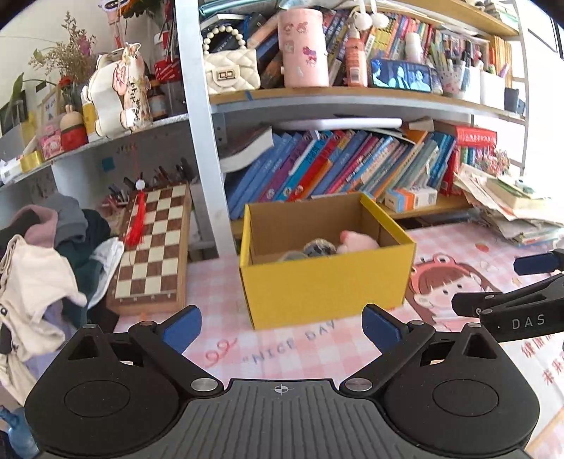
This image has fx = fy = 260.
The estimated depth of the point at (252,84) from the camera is 0.423 m.
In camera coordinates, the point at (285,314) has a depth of 0.366 m.
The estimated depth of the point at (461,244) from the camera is 0.519 m.
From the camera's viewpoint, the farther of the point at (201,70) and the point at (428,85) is the point at (428,85).
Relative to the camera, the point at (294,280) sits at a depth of 0.334 m.
